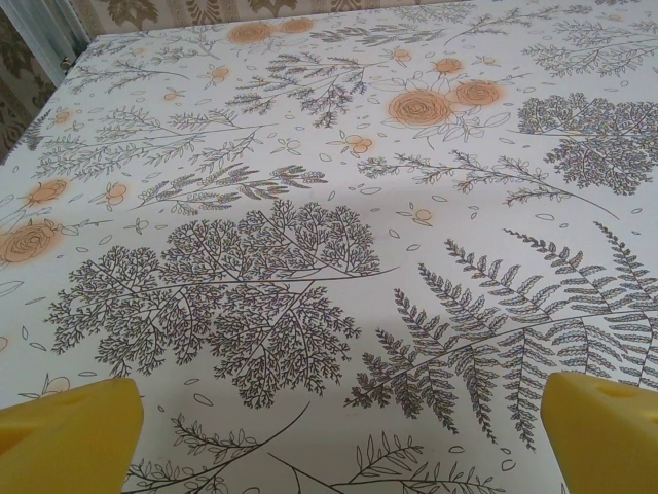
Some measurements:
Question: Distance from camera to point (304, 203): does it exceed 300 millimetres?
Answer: No.

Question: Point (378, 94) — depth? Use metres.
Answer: 0.27

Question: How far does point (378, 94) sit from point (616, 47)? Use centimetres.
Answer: 18

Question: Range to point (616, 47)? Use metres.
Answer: 0.28

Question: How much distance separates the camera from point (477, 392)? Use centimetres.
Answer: 15

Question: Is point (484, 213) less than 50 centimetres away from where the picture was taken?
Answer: Yes.

